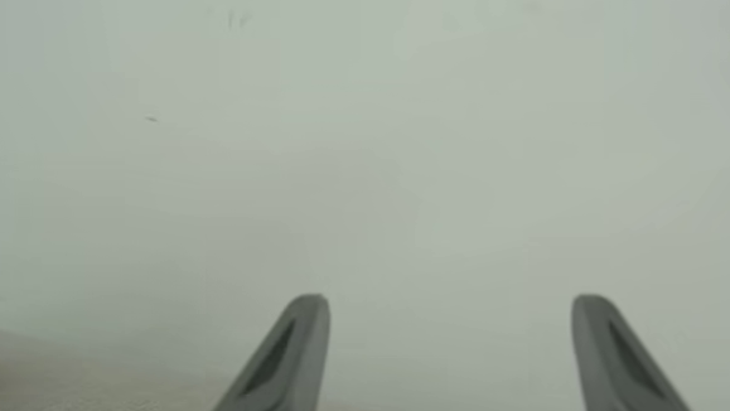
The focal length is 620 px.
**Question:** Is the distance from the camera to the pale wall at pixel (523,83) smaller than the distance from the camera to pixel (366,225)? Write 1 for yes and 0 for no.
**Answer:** 1

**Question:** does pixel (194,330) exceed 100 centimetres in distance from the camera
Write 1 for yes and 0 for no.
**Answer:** 0

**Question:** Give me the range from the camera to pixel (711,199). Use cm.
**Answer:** 44.3 centimetres

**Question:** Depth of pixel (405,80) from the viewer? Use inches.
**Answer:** 20.9 inches

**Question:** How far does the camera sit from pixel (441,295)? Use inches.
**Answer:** 21.6 inches

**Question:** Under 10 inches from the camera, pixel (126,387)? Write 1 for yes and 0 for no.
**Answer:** 0

